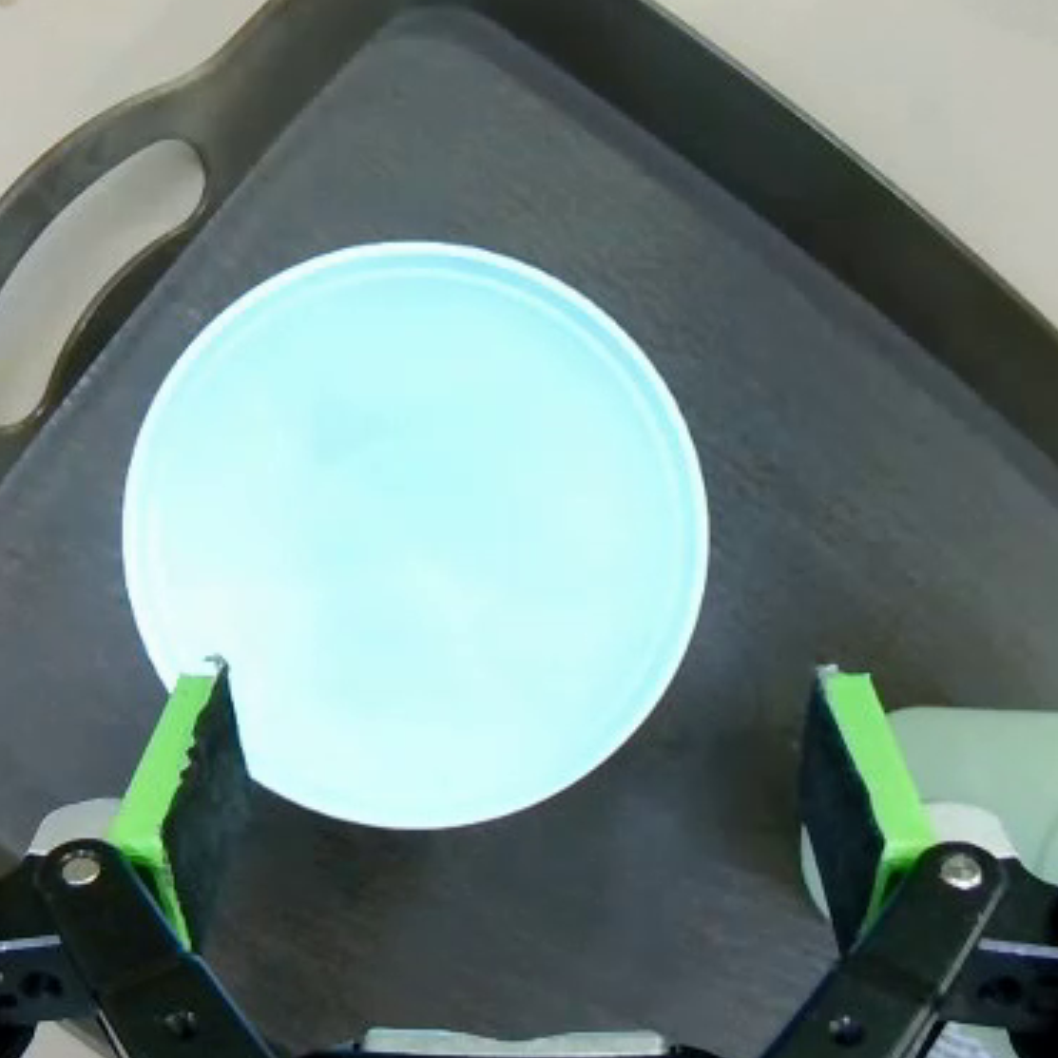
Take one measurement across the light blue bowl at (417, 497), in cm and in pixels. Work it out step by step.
Physical span ≈ 11.2 cm
Edges: (217, 318), (617, 744)
Span in the image = √((617 − 217)² + (744 − 318)²) = 584 px
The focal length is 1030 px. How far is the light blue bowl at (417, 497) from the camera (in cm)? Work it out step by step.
Depth = focal length × physical span / span in the image = 1030 × 11.2 / 584 = 19.8 cm
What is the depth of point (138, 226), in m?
0.251
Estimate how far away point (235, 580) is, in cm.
18.8
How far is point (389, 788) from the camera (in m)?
0.185
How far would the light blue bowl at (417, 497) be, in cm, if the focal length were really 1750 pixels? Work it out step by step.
Depth = focal length × physical span / span in the image = 1750 × 11.2 / 584 = 33.6 cm
